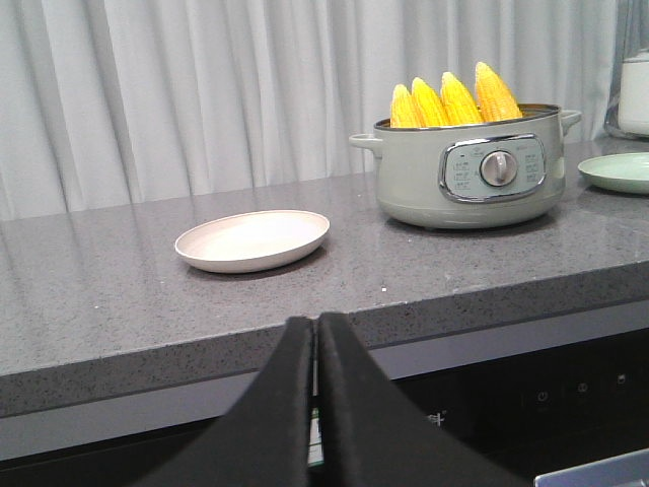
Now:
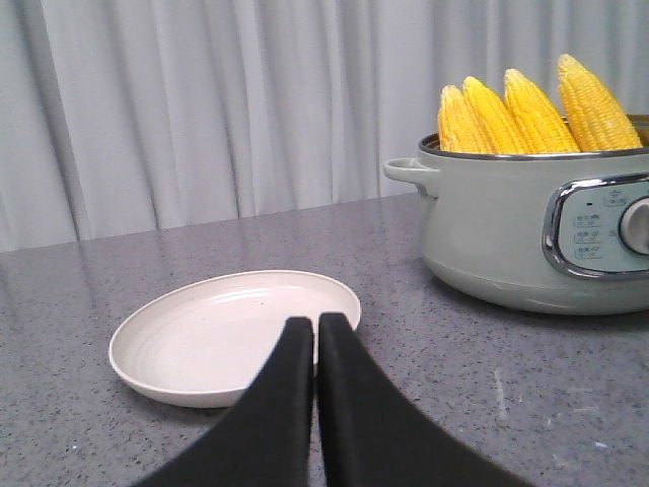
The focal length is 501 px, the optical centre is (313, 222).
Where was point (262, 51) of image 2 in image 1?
[271, 58]
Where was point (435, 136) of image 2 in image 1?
[389, 119]
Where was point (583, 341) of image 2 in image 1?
[464, 242]
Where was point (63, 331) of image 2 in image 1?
[137, 249]
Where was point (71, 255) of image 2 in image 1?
[129, 211]
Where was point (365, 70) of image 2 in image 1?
[352, 72]
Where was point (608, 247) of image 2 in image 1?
[474, 182]
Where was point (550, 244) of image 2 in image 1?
[441, 181]
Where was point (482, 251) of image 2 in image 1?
[406, 189]
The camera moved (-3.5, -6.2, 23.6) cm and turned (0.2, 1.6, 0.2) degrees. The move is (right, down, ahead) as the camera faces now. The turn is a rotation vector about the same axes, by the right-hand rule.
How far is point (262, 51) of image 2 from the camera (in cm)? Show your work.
Match in image 1: (271, 58)
Lens distortion: small
Without the rotation = (271, 58) rotated by (-0.2, -1.6, -0.2) degrees = (256, 60)
Parallax in y = 60 − 51 = 9 px, too small to triangulate
Depth ≈ 75.8 cm
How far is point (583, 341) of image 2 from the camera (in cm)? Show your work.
Match in image 1: (464, 242)
Lens distortion: small
Without the rotation = (464, 242) rotated by (-0.2, -1.6, -0.2) degrees = (449, 243)
Parallax in x = 449 − 583 = -134 px
Pixels from centre = 449 − 313 = 136 px
Depth = (focal length × move right − pixels from centre × move ahead) ÷ parallax = (501 × (-3.5) − 136 × 23.6) ÷ (-134) = (-1753.5 − 3209.6) ÷ (-134) = -4963.1 ÷ (-134) = 37.0 cm
